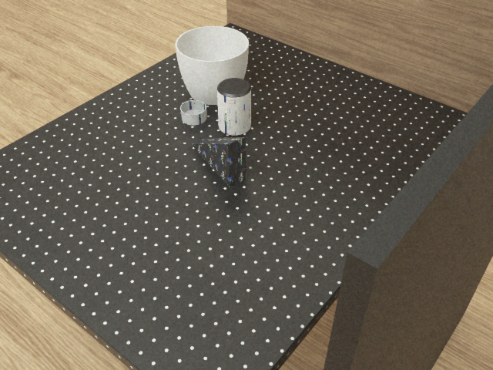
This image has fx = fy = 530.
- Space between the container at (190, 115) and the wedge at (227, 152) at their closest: 56 millimetres
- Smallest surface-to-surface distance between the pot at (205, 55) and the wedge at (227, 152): 124 millimetres
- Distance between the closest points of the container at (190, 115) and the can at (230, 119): 36 millimetres
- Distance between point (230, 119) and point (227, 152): 169 millimetres
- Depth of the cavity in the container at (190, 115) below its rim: 26 millimetres
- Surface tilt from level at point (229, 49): 82 deg
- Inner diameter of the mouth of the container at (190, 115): 58 millimetres
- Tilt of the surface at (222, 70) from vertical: 4 deg
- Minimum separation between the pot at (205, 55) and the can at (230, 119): 37 millimetres
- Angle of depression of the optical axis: 43 deg
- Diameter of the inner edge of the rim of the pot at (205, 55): 164 millimetres
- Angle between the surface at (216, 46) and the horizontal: 82 deg
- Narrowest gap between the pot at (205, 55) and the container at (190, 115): 19 millimetres
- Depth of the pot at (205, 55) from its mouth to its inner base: 128 millimetres
